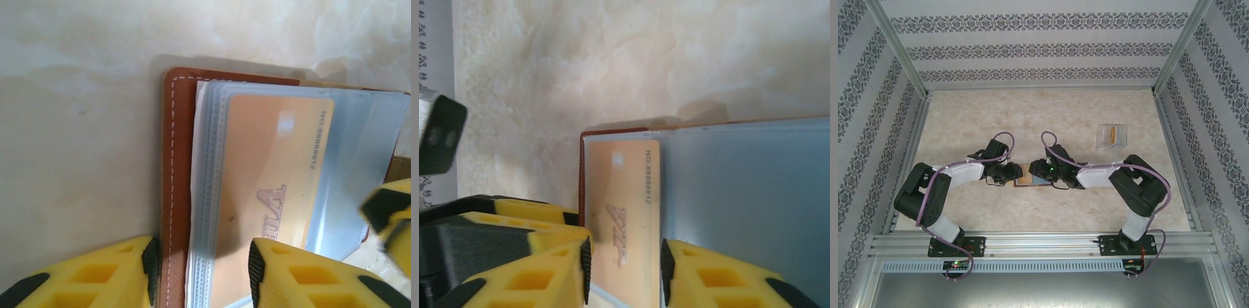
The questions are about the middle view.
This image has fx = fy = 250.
The planar move that aligns the end effector with the blue-grey card at (747, 211) is 0.045 metres to the right and 0.013 metres up.
As far as I can tell, the blue-grey card at (747, 211) is 0.094 metres from the camera.
